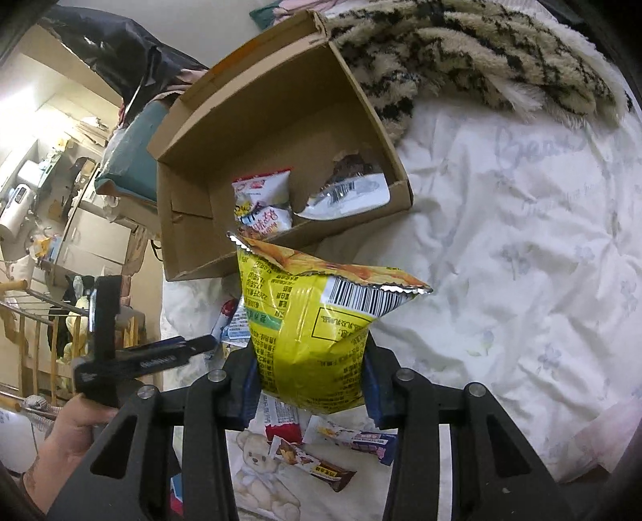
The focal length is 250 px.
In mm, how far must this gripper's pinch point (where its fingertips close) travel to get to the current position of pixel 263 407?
174

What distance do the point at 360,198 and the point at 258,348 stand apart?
121 millimetres

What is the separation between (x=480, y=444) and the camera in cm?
4.1

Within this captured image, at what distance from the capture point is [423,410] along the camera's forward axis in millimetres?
57

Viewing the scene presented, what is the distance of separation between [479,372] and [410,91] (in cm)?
29.6

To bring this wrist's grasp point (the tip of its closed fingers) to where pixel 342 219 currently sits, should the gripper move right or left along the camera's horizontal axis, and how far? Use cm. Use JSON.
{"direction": "right", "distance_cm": 2.5}

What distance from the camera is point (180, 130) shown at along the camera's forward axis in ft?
0.944

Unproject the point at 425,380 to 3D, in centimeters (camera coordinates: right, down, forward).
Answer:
(3.9, 3.8, 7.1)

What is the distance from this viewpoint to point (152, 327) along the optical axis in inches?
54.89

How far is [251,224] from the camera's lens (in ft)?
0.892

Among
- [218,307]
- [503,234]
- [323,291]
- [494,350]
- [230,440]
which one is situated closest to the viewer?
[323,291]

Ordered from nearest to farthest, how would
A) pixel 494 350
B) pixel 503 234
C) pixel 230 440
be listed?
pixel 494 350, pixel 503 234, pixel 230 440

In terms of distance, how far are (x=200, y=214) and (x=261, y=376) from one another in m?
0.320

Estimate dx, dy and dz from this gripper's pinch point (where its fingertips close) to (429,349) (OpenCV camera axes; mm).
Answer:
(96, 31, 48)

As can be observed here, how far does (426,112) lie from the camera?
0.240 metres

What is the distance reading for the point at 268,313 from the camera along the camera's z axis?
0.088 metres

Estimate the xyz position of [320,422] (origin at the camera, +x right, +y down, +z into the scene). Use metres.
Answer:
(0.009, 0.147, 0.200)

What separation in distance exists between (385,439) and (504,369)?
0.365 ft

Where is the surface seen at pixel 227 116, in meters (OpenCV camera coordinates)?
(-0.104, -0.186, 0.253)

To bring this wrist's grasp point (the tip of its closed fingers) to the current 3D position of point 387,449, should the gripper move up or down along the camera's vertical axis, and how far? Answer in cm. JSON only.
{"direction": "down", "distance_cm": 11.3}

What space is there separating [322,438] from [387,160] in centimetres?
28.9

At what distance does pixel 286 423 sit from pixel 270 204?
23.5 centimetres

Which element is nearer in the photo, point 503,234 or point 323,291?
point 323,291

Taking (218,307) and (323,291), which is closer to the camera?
(323,291)

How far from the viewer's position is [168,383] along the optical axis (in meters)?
0.349

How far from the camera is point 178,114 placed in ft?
1.114

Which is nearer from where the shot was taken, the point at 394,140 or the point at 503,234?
the point at 503,234
